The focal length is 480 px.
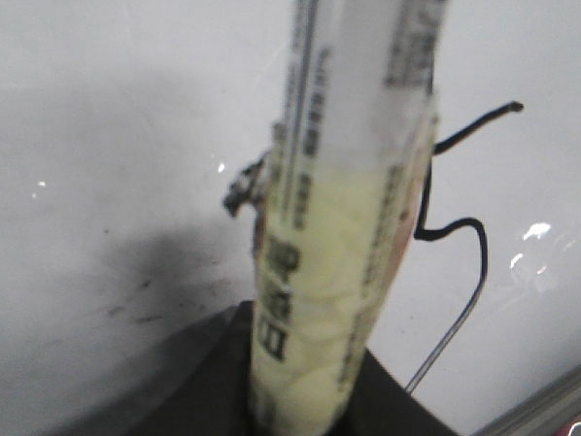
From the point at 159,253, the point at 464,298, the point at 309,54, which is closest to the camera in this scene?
the point at 309,54

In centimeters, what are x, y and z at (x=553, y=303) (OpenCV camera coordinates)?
(11.1, 3.6, 20.6)

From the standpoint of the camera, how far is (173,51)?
0.354 ft

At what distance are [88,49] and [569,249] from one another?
198 mm

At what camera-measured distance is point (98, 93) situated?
10.2 cm

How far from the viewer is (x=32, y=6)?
0.304 feet

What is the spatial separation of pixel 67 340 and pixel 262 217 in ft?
0.223

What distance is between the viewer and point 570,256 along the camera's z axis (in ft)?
0.680

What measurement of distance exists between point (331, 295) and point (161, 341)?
71 mm

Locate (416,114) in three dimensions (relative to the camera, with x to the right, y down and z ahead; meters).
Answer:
(0.036, -0.030, 0.138)

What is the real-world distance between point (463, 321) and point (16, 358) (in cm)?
14.2

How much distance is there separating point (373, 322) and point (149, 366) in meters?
0.069

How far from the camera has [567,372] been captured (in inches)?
8.73

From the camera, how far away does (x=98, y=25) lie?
99mm

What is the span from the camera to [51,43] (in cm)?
9.6

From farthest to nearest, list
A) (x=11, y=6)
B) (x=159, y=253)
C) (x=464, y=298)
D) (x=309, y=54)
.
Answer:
(x=464, y=298) > (x=159, y=253) > (x=11, y=6) > (x=309, y=54)

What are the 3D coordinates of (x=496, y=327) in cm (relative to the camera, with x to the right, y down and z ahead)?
(7.9, 4.2, 18.8)

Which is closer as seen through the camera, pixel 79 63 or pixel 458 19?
pixel 79 63

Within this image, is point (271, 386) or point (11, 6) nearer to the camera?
point (271, 386)

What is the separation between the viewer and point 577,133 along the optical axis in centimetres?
19.5

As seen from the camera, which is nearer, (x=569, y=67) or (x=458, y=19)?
(x=458, y=19)

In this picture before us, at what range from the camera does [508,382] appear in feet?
0.650

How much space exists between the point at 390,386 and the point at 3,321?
0.257 ft
